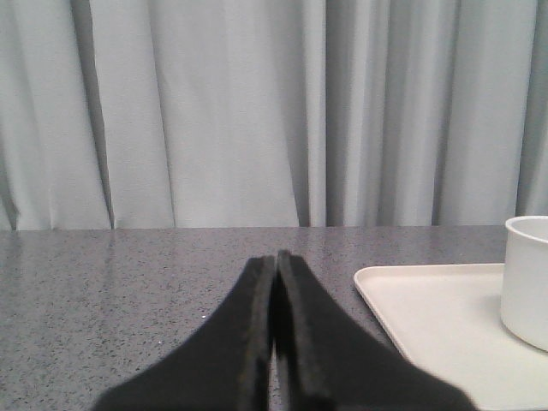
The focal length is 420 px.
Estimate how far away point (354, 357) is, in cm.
6.5
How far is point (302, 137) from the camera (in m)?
0.646
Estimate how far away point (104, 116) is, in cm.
57.4
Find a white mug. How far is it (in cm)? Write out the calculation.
Pixel: (524, 300)
Edge pixels: (524, 217), (524, 340)
Size in the image = 340 - 217 = 123 px
True size ≈ 10.3 cm
Distance from the camera = focal length * true size / size in the image = 420 * 10.3 / 123 = 35.2 cm
